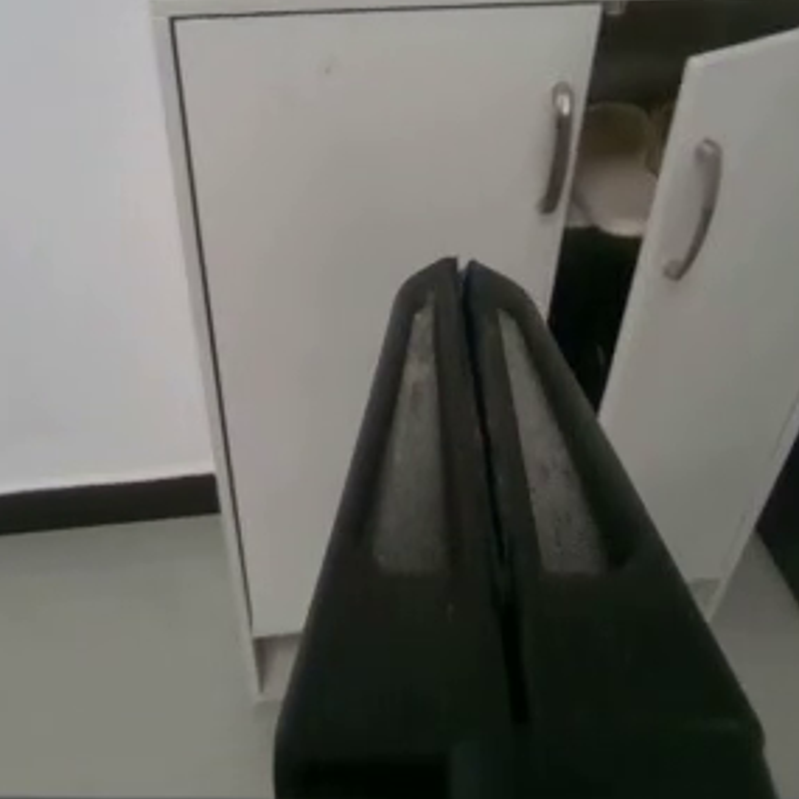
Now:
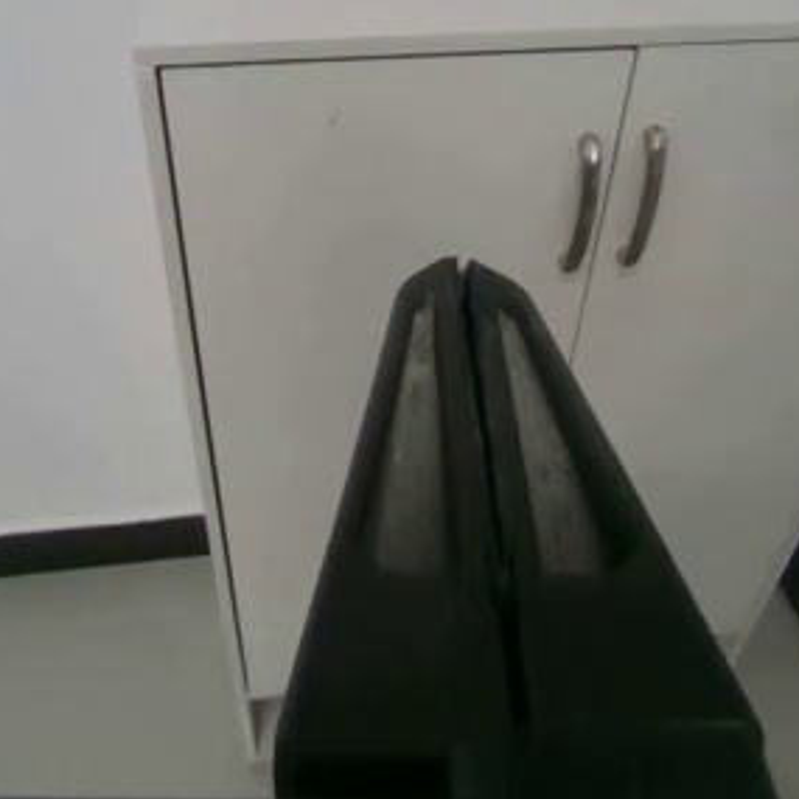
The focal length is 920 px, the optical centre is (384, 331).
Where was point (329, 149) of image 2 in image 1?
[325, 97]
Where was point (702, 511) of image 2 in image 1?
[679, 454]
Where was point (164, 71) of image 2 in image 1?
[177, 22]
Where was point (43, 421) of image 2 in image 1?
[59, 380]
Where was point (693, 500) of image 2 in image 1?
[670, 443]
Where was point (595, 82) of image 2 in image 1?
[567, 37]
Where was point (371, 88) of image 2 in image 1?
[363, 40]
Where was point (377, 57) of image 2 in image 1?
[368, 11]
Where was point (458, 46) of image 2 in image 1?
[440, 1]
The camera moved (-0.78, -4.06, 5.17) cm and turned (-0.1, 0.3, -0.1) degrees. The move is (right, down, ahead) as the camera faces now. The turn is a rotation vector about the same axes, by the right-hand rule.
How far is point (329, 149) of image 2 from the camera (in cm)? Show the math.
Match in image 1: (325, 97)
Lens distortion: small
Without the rotation = (325, 97) rotated by (0.1, -0.3, 0.1) degrees = (321, 95)
Parallax in y = 95 − 149 = -54 px
Pixels from centre = 95 − 331 = -236 px
Depth = (focal length × move down − pixels from centre × move ahead) ÷ parallax = (920 × (-4.06) − (-236) × 5.17) ÷ (-54) = (-3735.2 − (-1220.12)) ÷ (-54) = -2515.08 ÷ (-54) = 46.6 cm
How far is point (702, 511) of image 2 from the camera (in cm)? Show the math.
Match in image 1: (679, 454)
Lens distortion: small
Without the rotation = (679, 454) rotated by (0.1, -0.3, 0.1) degrees = (673, 453)
Parallax in y = 453 − 511 = -58 px
Pixels from centre = 453 − 331 = 122 px
Depth = (focal length × move down − pixels from centre × move ahead) ÷ parallax = (920 × (-4.06) − 122 × 5.17) ÷ (-58) = (-3735.2 − 630.74) ÷ (-58) = -4365.94 ÷ (-58) = 75.3 cm
